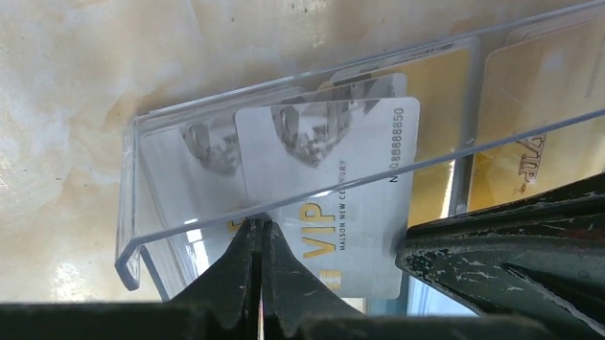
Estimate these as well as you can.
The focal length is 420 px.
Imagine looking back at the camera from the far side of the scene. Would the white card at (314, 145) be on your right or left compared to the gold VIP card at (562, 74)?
Right
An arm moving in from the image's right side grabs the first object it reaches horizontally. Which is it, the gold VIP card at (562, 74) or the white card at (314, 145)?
The gold VIP card
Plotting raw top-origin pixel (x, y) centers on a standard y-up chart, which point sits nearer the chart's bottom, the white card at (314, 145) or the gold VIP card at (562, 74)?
The gold VIP card
